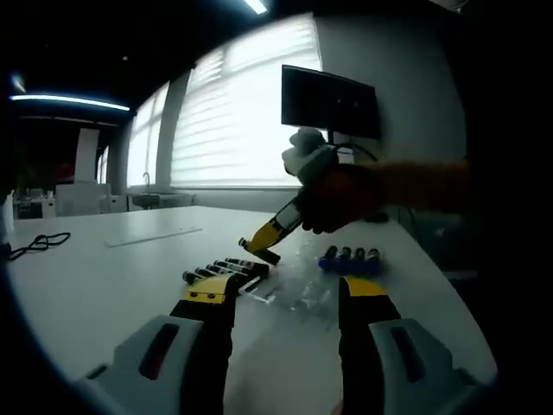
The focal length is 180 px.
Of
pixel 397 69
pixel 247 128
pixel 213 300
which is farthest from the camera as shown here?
pixel 247 128

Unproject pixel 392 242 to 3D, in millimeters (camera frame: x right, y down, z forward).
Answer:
(282, 102, 399)

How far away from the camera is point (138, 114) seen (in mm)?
2614

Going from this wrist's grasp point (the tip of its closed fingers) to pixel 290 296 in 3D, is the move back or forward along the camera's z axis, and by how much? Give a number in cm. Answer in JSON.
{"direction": "forward", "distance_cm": 7.5}

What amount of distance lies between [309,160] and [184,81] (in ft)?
9.206

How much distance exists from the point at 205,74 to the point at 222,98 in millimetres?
666

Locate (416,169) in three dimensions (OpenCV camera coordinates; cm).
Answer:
(20.3, -5.0, 22.0)

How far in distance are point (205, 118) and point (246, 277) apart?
1.994 metres

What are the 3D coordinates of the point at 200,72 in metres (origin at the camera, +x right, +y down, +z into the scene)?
(-1.111, -1.754, 1.808)

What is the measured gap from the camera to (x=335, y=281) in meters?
0.234

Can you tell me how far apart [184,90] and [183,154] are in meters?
1.019

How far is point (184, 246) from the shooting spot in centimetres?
38.9

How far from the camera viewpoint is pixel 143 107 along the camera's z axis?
8.250 feet

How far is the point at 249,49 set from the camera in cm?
148.8

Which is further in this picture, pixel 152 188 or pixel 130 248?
pixel 152 188

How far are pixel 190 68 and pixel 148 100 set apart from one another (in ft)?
4.602

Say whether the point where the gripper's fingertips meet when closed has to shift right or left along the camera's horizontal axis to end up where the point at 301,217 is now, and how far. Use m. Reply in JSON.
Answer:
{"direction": "right", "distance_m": 0.029}

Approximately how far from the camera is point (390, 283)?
0.672 ft

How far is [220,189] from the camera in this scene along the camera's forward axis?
5.361ft

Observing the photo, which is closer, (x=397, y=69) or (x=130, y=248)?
(x=130, y=248)

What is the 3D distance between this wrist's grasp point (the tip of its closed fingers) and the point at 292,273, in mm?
156

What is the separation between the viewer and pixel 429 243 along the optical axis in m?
0.854

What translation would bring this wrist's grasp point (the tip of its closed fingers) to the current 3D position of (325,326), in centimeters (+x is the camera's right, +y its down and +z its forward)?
(4.2, 6.5, 1.4)

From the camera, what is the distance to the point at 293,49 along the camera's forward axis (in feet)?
4.234

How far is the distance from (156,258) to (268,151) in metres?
1.273

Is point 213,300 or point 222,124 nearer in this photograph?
point 213,300

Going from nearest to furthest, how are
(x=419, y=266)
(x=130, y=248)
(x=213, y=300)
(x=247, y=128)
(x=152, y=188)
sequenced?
(x=213, y=300), (x=419, y=266), (x=130, y=248), (x=247, y=128), (x=152, y=188)
